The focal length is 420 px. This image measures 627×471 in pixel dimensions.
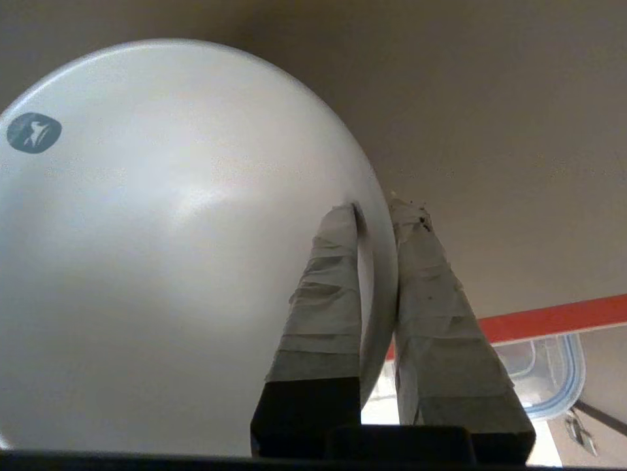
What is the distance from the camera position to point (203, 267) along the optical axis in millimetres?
163

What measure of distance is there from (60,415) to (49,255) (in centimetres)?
5.0

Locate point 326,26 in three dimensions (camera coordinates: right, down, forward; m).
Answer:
(0.006, -0.093, 0.187)

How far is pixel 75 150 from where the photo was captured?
0.138 m

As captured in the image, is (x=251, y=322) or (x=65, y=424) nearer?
(x=65, y=424)

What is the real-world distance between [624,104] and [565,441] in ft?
1.488

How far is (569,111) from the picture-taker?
16.0 centimetres

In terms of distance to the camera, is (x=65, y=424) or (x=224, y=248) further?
(x=224, y=248)

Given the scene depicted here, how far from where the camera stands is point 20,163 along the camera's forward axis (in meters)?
0.130

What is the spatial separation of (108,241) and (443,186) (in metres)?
0.127

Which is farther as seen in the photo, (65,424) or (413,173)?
(413,173)

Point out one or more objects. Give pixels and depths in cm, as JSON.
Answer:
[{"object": "dish", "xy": [146, 248], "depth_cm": 16.1}]

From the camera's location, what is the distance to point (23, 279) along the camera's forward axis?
0.444 ft

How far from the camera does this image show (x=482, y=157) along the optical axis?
164mm

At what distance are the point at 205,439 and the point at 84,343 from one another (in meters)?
0.051

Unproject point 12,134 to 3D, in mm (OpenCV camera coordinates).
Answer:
(-87, -29, 126)

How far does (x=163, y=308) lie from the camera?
158 millimetres

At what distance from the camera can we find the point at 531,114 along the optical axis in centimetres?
16.3
